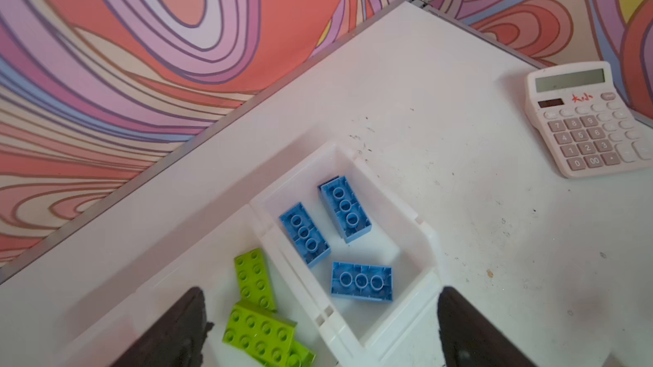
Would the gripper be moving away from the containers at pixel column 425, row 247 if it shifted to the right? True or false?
false
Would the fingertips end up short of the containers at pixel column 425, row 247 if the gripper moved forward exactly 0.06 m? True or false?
true
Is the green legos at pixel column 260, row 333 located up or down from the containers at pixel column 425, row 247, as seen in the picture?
down
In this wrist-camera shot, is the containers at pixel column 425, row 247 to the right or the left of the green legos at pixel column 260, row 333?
right
